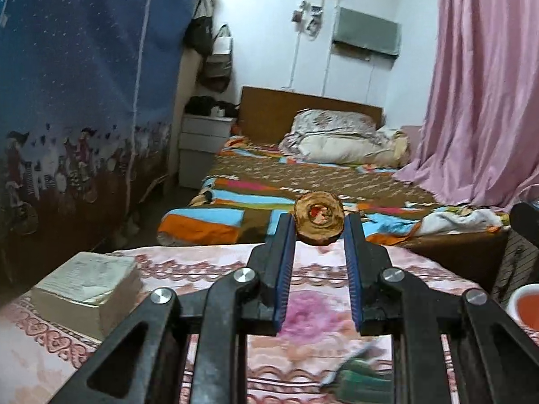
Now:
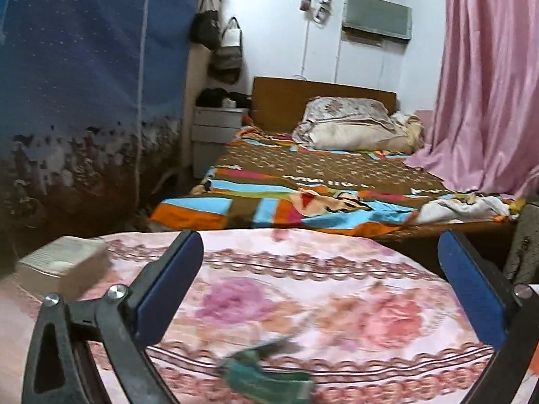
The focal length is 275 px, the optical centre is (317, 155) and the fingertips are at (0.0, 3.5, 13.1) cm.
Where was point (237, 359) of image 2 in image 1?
[351, 369]
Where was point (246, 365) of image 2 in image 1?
[360, 373]
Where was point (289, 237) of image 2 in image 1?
[333, 248]
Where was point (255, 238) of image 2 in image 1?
[300, 251]
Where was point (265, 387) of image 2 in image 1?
[380, 389]
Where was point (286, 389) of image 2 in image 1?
[391, 388]
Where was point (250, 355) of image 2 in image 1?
[360, 363]
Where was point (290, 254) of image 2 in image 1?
[341, 265]
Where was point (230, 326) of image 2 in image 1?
[312, 341]
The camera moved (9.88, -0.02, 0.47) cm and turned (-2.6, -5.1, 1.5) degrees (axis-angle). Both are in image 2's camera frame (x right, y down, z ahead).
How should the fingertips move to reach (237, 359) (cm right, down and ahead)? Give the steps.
In image 1: (351, 369)
Lens distortion: too large to triangulate
Depth: about 14.9 cm
Right of the camera: about -5.6 cm
Down from the camera: about 14.5 cm
From the fingertips = (right, down, depth) - fingertips = (-5.6, 14.5, 14.9) - (0.0, 3.5, 13.1) = (-5.6, 11.0, 1.8) cm
Is that point where the fingertips would close? no
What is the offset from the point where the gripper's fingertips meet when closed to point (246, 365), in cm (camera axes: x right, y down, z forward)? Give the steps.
In image 1: (360, 373)
Lens distortion: too large to triangulate
Depth: about 14.6 cm
Right of the camera: about -5.0 cm
Down from the camera: about 14.7 cm
From the fingertips = (right, down, depth) - fingertips = (-5.0, 14.7, 14.6) - (0.0, 3.5, 13.1) = (-5.0, 11.2, 1.5) cm
Is that point where the fingertips would close? no
